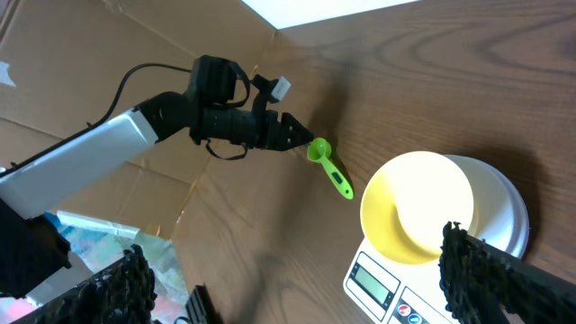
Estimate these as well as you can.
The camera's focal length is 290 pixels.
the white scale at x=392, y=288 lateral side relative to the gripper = Right.
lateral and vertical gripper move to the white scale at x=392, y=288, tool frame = Right 125 mm / down 207 mm.
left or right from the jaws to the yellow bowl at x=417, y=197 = Right.
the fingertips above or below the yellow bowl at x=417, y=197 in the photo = Below.
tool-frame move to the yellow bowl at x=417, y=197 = Right 150 mm / down 107 mm / forward 216 mm.
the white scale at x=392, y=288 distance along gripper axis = 177 mm.
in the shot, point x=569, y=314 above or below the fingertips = Below.
